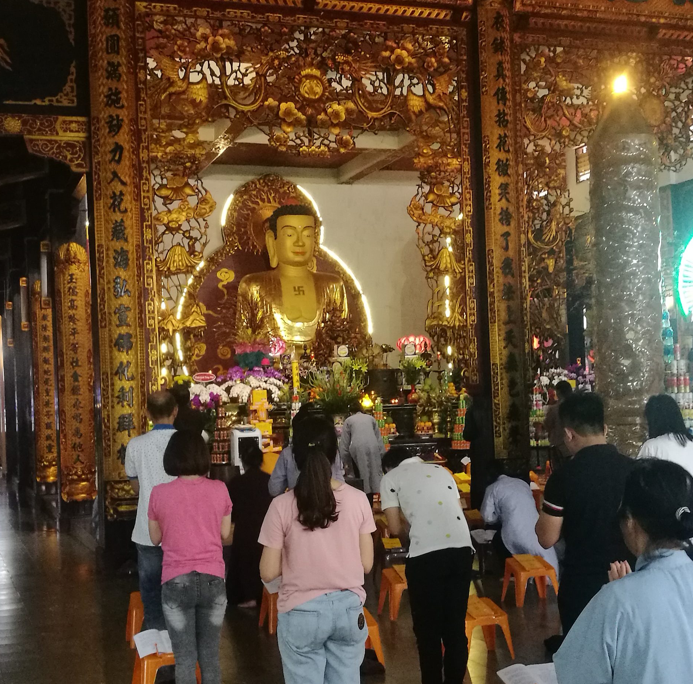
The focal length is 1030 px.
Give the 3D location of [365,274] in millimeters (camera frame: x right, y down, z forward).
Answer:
(259, -934, 14210)

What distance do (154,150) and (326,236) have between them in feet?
21.7

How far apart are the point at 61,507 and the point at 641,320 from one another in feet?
22.9

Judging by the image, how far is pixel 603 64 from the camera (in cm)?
865

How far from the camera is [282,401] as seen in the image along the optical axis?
397 inches

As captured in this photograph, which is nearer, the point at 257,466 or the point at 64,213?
the point at 257,466

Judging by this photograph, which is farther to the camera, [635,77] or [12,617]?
[635,77]

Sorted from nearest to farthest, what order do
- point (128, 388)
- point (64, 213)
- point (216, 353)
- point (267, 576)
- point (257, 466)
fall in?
point (267, 576) → point (257, 466) → point (128, 388) → point (64, 213) → point (216, 353)

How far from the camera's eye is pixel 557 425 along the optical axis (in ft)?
17.9

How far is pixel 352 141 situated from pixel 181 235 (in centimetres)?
152

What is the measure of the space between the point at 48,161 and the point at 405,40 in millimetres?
4014

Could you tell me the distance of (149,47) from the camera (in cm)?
759

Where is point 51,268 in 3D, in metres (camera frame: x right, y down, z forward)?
(-3.39, -0.85, 11.85)

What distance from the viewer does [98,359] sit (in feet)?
24.7

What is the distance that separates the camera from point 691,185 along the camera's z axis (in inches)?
472

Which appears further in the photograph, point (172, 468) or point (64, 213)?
point (64, 213)

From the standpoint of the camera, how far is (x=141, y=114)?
758 cm

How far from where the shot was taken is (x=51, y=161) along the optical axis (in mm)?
10211

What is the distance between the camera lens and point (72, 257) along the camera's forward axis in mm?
11298

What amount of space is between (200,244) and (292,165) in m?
6.24

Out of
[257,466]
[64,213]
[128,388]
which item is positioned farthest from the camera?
[64,213]

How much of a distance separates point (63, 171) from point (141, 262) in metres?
3.50

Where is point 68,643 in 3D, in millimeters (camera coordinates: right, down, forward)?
(-1563, 1690, 5800)
